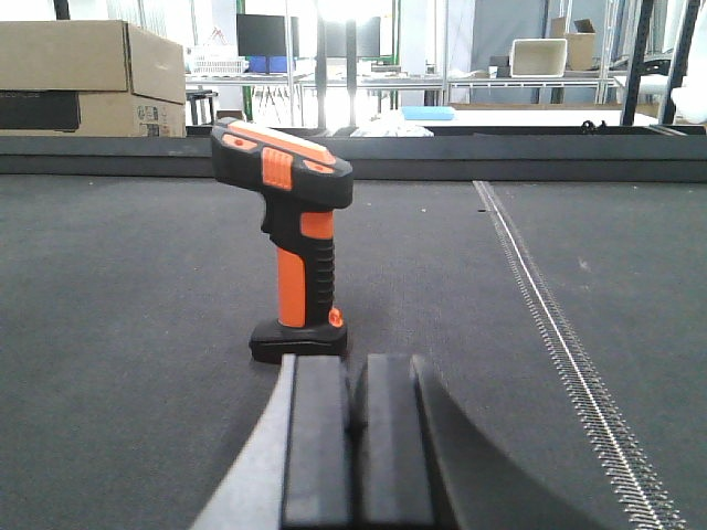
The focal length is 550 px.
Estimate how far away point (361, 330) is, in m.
0.493
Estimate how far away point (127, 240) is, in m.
0.740
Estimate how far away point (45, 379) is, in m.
0.424
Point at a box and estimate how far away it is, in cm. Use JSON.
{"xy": [80, 77], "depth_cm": 108.2}
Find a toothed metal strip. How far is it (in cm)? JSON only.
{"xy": [639, 490], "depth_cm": 31.0}
